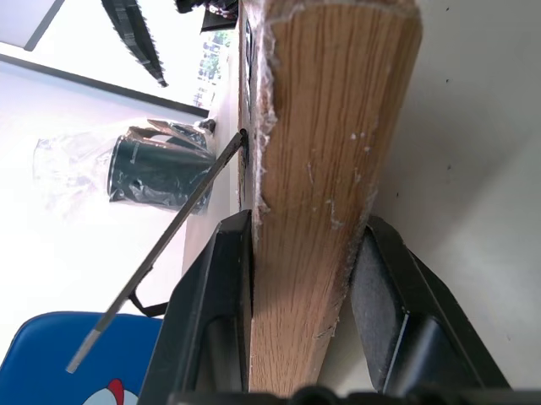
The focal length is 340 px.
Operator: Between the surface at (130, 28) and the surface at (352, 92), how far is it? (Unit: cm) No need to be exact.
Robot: Looks like 12 cm.
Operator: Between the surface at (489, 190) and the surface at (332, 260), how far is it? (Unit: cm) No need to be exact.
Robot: Looks like 4 cm.
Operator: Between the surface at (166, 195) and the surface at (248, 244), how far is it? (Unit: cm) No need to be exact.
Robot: Looks like 36 cm.
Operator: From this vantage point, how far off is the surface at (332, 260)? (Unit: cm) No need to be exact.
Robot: About 8 cm.
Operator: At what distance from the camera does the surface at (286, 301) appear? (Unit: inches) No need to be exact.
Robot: I'd estimate 4 in.
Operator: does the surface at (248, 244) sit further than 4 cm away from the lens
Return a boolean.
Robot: True
